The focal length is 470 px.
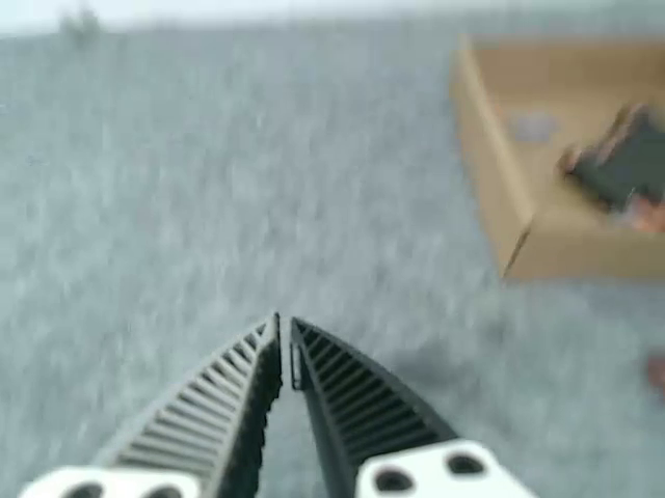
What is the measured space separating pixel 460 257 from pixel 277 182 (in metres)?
0.112

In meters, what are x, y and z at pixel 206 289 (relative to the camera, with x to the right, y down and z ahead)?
(-0.059, 0.019, 0.226)

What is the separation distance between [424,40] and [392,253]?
21.6 cm

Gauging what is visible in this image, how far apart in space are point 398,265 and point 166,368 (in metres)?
0.118

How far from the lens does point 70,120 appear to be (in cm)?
31.0

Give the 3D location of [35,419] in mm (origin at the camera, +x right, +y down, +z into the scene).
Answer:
(-117, 68, 187)

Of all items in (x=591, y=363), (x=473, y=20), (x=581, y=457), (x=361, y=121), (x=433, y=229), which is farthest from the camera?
(x=473, y=20)

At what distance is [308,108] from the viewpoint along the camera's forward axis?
0.316 m

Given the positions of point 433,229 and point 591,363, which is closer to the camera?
point 591,363

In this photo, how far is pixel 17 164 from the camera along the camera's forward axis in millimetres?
285

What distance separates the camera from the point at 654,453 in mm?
179

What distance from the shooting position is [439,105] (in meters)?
0.318

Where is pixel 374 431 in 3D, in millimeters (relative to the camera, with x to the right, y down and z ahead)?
(8, 32, 83)

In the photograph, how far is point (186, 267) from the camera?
23.5cm

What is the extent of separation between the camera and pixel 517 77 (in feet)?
0.975

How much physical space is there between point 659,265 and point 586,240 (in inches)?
1.84

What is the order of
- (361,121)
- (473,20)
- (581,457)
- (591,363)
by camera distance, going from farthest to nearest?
(473,20)
(361,121)
(591,363)
(581,457)

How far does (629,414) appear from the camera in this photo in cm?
18.9

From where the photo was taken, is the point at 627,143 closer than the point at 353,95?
Yes

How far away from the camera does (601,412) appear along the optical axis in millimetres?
190

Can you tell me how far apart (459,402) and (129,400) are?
13.5 centimetres

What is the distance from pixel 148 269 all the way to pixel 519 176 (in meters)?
0.181

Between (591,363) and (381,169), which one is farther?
(381,169)
